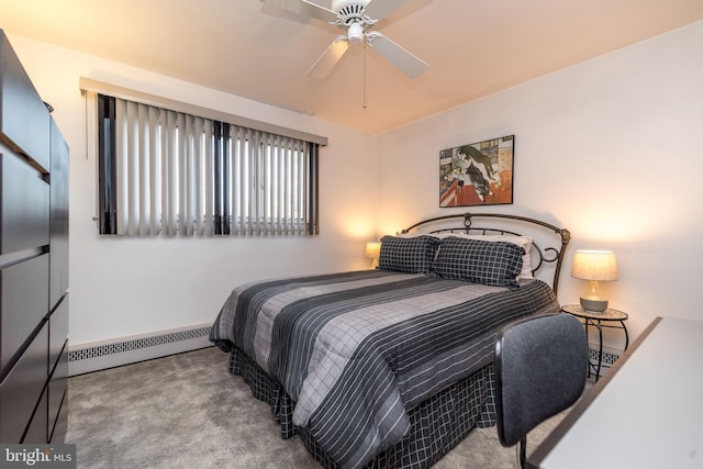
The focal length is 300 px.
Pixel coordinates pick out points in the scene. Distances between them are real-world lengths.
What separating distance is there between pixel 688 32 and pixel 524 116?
1075 millimetres

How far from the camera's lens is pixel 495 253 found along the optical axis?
246cm

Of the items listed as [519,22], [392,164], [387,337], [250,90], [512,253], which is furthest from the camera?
[392,164]

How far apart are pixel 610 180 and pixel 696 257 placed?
0.74m

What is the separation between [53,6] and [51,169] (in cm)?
157

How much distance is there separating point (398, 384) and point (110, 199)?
2.69 metres

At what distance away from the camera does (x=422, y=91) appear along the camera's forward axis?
9.98 feet

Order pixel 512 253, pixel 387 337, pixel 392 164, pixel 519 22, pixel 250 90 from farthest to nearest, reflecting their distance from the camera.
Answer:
1. pixel 392 164
2. pixel 250 90
3. pixel 512 253
4. pixel 519 22
5. pixel 387 337

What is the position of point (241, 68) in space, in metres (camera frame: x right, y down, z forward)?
(-0.96, -1.45, 2.63)

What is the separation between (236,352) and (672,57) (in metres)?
3.86

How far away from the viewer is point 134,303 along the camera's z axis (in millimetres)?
2639

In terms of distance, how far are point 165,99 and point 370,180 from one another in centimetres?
260

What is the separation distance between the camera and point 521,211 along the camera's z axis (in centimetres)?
291

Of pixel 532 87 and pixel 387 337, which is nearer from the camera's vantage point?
pixel 387 337

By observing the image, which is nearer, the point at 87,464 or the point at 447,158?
the point at 87,464

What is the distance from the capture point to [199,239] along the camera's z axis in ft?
9.69

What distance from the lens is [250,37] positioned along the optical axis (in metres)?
2.21

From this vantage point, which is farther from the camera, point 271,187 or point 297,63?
point 271,187

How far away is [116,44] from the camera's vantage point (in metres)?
2.30

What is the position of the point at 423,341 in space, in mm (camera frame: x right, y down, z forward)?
(346, 512, 1447)

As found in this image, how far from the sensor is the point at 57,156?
1315 mm

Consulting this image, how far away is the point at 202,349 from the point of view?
2.94m

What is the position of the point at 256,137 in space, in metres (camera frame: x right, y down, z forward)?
(-1.02, -1.04, 3.24)
